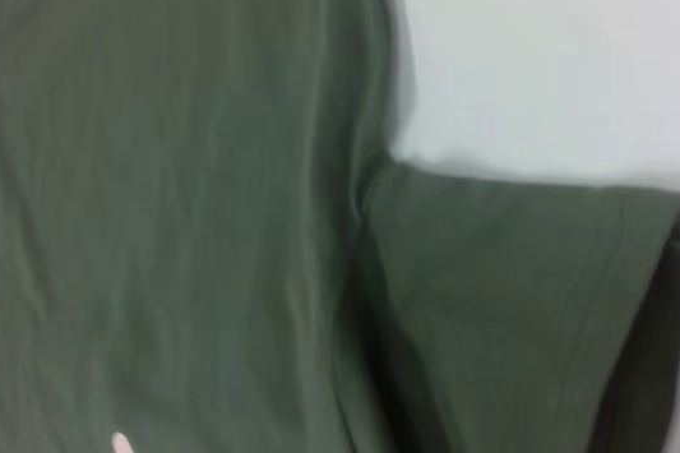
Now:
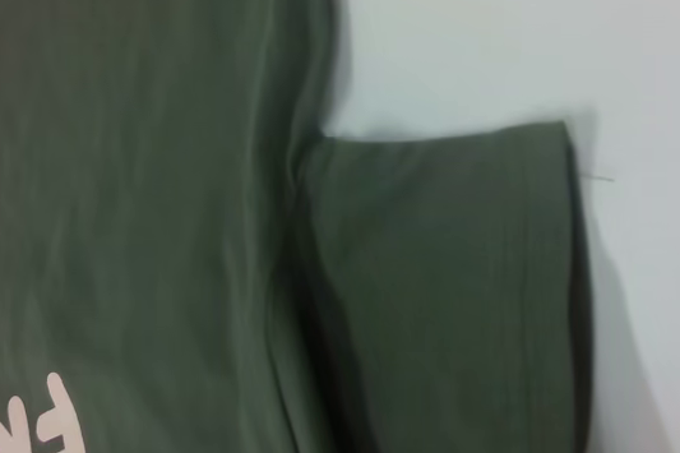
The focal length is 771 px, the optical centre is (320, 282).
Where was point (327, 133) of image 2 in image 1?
[393, 154]
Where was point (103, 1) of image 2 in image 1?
[152, 47]
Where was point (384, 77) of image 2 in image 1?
[449, 88]
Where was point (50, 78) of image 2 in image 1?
[104, 130]
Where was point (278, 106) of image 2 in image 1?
[336, 132]
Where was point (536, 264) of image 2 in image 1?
[646, 280]
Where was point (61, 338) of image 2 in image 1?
[126, 396]
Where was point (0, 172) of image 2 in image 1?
[60, 230]
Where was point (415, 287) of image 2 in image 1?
[502, 317]
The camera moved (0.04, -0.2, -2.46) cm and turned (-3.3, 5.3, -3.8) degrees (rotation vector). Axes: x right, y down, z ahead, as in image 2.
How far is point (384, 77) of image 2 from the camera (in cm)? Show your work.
In image 1: (449, 88)
Lens distortion: small
Corrected for the turn = (449, 88) rotated by (3.3, -5.3, 3.8) degrees = (392, 49)
Shift in y = 49 − 77 = -28 px
Pixels from centre = 49 − 282 = -233 px
Depth = (focal length × move down − pixels from centre × move ahead) ÷ shift = (771 × (-0.2) − (-233) × (-2.46)) ÷ (-28) = (-154.2 − 573.18) ÷ (-28) = -727.38 ÷ (-28) = 26.0 cm
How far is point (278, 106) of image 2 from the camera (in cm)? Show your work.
In image 1: (336, 132)
Lens distortion: small
Corrected for the turn = (336, 132) rotated by (3.3, -5.3, 3.8) degrees = (276, 84)
Shift in y = 84 − 106 = -22 px
Pixels from centre = 84 − 282 = -198 px
Depth = (focal length × move down − pixels from centre × move ahead) ÷ shift = (771 × (-0.2) − (-198) × (-2.46)) ÷ (-22) = (-154.2 − 487.08) ÷ (-22) = -641.28 ÷ (-22) = 29.1 cm
